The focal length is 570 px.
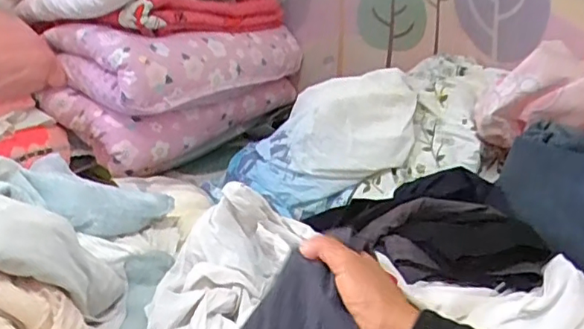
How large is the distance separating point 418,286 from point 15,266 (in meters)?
0.479

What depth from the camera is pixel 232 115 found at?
4.808 ft

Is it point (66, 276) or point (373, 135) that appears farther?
point (373, 135)

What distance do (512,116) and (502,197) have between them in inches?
7.06

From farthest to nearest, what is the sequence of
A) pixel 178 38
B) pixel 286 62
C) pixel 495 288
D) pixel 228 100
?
pixel 286 62 > pixel 228 100 > pixel 178 38 > pixel 495 288

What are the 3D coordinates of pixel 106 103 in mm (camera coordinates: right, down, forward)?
(-380, -126, 1170)

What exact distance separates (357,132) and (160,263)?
46.2 cm

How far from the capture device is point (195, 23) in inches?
51.12

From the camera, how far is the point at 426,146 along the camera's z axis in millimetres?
1111

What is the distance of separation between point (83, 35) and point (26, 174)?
44.6 centimetres

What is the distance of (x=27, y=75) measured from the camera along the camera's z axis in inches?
45.51

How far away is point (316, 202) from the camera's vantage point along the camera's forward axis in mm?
1133

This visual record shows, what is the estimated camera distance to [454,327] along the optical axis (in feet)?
1.228

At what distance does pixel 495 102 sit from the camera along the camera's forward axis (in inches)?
39.48

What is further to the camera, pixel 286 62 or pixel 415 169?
pixel 286 62

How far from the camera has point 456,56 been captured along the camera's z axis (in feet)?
4.456

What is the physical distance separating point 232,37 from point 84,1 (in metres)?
0.334

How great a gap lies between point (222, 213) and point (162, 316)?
148mm

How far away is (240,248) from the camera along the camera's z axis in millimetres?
710

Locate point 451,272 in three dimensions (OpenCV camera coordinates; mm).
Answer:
(220, 148, 789)

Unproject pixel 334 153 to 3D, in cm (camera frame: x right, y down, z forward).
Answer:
(8.4, -2.1, 111.6)

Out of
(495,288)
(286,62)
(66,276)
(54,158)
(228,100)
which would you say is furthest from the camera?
(286,62)

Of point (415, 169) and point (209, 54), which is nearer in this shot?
point (415, 169)
